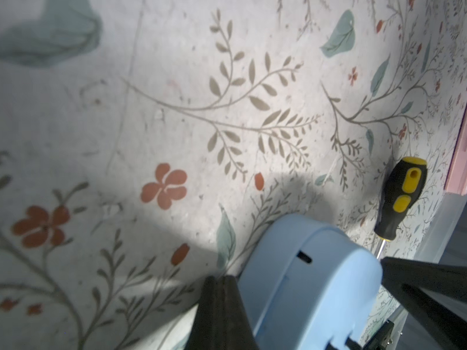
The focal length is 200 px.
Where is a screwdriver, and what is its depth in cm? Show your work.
Pixel: (403, 186)
Edge pixels: (378, 236), (418, 157)
Apparent span = √((418 - 378)² + (236 - 157)²) = 89 px
True span ≈ 8.1 cm
Distance from the camera = focal length × true span / apparent span = 200 × 8.1 / 89 = 18.2 cm
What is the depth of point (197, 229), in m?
0.08
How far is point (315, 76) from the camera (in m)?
0.10
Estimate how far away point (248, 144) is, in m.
0.09
